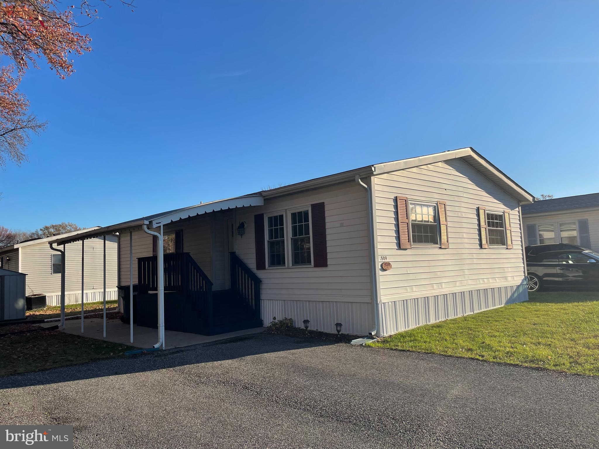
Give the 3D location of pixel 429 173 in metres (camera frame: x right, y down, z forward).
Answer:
(3.24, -1.27, 9.70)

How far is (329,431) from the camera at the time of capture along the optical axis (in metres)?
3.61

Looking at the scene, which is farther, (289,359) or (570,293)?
(570,293)

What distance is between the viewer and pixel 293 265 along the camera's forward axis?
9.30 m

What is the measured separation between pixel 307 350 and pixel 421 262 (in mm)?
3541

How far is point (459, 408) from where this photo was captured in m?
4.07

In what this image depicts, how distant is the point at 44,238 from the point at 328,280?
55.9ft

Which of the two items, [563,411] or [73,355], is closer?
[563,411]

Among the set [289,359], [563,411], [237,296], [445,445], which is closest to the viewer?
[445,445]

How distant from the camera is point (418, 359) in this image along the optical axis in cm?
612

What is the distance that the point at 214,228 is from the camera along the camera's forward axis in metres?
11.1

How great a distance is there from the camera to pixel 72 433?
371cm

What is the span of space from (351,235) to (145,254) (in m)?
9.27

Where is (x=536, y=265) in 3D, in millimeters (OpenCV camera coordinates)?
(8314, 1453, 13695)

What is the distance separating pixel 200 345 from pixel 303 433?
188 inches

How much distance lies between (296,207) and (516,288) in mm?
7724

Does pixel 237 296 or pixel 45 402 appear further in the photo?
pixel 237 296

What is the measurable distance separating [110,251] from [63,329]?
39.6ft

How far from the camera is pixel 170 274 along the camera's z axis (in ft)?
33.2

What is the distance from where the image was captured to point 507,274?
11.8m

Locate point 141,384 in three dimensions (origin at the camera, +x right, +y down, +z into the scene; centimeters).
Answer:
(-214, 217, 530)

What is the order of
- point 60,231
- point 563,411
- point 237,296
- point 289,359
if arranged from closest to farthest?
point 563,411 < point 289,359 < point 237,296 < point 60,231

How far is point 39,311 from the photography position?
18.1 metres
